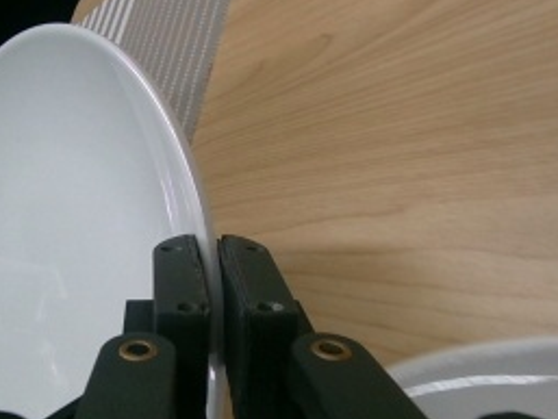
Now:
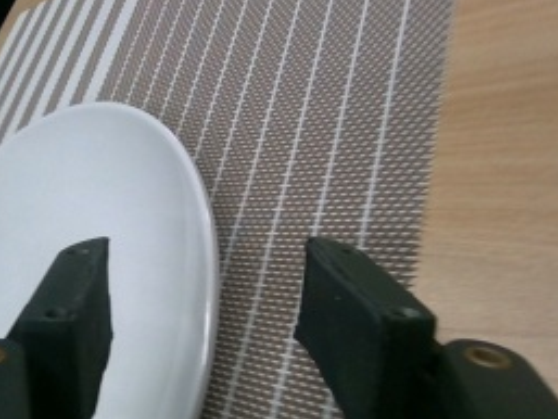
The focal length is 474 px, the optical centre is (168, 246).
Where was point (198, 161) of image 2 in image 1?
[151, 75]
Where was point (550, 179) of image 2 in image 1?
[242, 43]
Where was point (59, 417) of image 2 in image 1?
on the gripper
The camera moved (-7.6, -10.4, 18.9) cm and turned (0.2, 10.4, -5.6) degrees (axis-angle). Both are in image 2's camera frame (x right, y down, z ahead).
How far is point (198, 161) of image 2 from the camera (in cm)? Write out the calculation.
In image 1: (151, 75)
Lens distortion: small
Corrected for the turn = (151, 75) rotated by (-0.2, -10.4, 5.6) degrees = (81, 68)
Parallax in x = 81 - 198 = -117 px
Pixels from centre = 81 - 168 = -87 px
Depth = (focal length × move right - pixels from centre × move ahead) / parallax = (474 × (-7.6) - (-87) × 18.9) / (-117) = (-3602.4 - (-1644.3)) / (-117) = -1958.1 / (-117) = 16.7 cm
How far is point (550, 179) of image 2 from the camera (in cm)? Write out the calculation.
In image 1: (242, 43)
Lens distortion: small
Corrected for the turn = (242, 43) rotated by (-0.2, -10.4, 5.6) degrees = (174, 52)
Parallax in x = 174 - 550 = -376 px
Pixels from centre = 174 - 168 = 6 px
Depth = (focal length × move right - pixels from centre × move ahead) / parallax = (474 × (-7.6) - 6 × 18.9) / (-376) = (-3602.4 - 113.4) / (-376) = -3715.8 / (-376) = 9.9 cm
